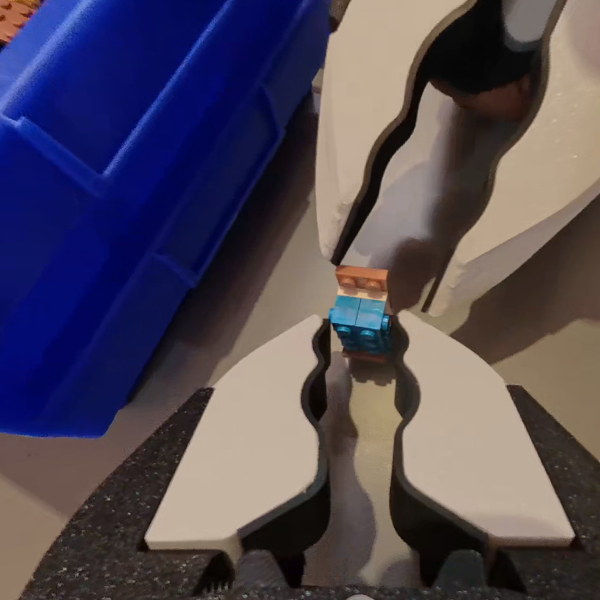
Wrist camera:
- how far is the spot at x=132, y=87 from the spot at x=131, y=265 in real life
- 4.9 cm
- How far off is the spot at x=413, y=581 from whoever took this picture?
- 12.0 cm
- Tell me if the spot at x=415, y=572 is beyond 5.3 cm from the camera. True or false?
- True
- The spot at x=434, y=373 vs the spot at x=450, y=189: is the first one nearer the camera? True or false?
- True
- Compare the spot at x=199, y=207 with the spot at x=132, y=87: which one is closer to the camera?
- The spot at x=132, y=87
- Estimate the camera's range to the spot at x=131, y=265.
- 14.0 cm
